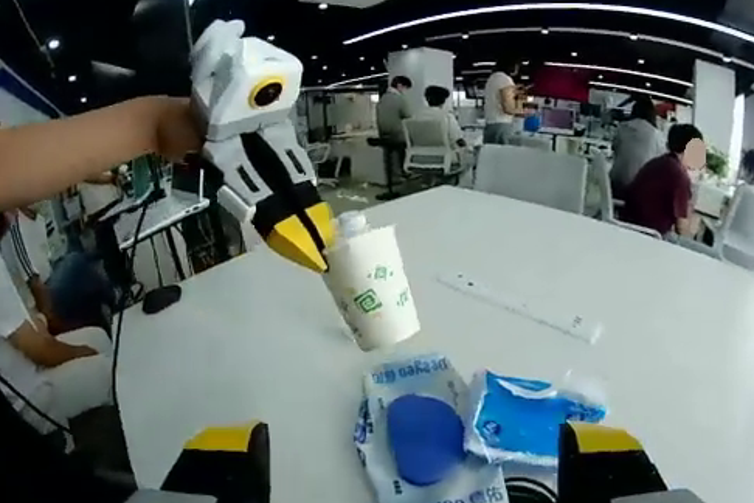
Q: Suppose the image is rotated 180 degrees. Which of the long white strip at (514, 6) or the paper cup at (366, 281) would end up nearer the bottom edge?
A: the long white strip
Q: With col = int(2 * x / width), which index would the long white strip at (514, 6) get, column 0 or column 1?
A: column 1
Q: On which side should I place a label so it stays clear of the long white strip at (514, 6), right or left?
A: left
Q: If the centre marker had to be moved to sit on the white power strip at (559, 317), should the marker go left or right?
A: right
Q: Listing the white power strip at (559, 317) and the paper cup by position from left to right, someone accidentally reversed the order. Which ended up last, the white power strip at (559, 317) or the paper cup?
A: the paper cup
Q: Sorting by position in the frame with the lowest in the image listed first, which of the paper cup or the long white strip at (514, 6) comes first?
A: the paper cup
